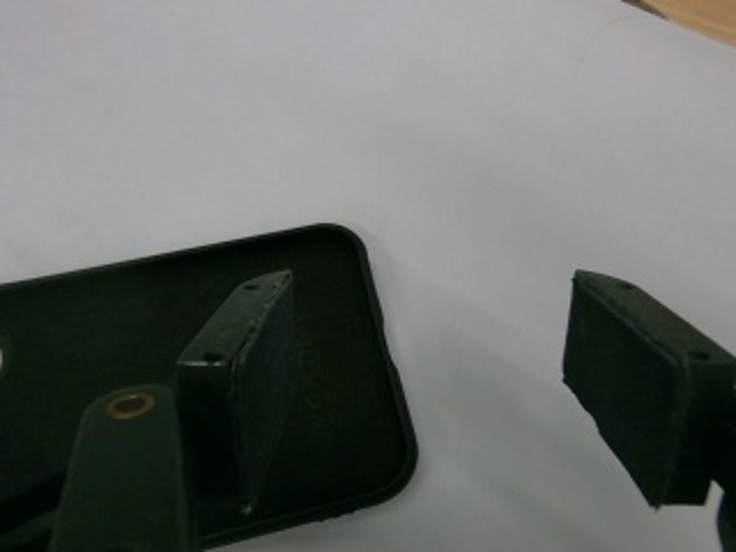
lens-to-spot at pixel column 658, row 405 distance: 2.7 inches
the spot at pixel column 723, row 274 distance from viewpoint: 5.8 inches
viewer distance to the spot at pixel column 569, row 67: 7.3 inches
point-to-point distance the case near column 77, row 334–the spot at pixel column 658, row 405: 5.7 inches
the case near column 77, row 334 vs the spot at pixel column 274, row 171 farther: the spot at pixel column 274, row 171
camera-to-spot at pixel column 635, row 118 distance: 6.9 inches
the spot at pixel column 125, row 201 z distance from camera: 6.6 inches
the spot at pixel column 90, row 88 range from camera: 7.4 inches
